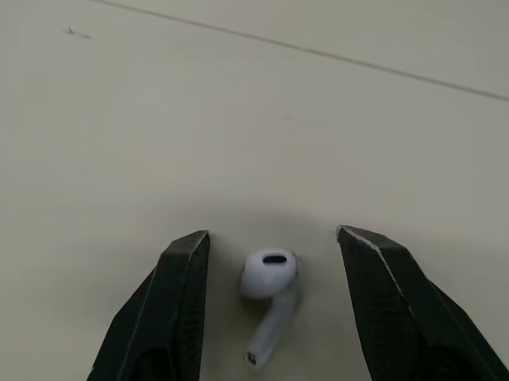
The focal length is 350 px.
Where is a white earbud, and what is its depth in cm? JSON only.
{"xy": [270, 268], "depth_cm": 9.2}
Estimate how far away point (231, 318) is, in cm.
9.0
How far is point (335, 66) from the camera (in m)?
0.144
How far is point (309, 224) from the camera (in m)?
0.103
